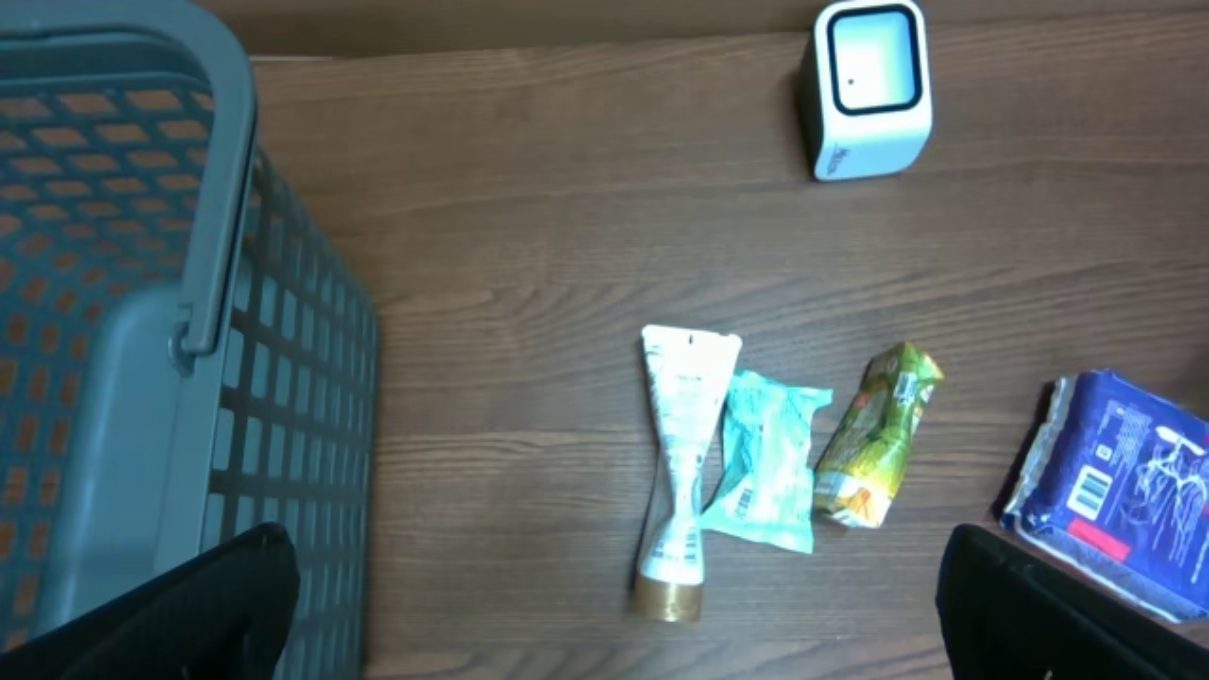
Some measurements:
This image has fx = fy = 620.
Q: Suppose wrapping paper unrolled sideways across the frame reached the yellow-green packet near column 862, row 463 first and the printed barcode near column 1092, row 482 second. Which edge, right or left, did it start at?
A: Left.
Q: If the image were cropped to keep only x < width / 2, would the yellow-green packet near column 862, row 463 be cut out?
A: Yes.
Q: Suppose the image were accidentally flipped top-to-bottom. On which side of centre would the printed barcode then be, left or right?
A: Right.
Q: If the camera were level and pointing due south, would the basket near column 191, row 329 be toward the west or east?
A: East.
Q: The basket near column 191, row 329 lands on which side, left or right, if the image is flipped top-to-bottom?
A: Left.
